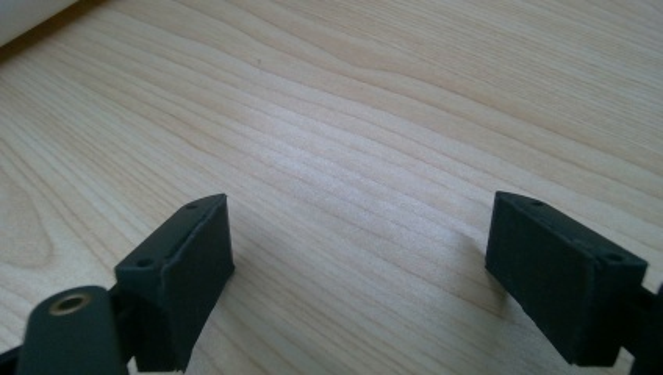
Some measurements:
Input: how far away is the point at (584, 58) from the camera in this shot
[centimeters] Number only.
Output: 14.8
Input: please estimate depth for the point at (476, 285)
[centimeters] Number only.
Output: 10.2
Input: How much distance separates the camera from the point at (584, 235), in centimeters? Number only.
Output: 6.7
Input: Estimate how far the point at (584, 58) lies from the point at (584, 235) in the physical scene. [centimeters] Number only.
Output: 12.2
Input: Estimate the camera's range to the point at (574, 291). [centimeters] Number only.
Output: 6.3
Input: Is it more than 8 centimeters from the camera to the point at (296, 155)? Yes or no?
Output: yes
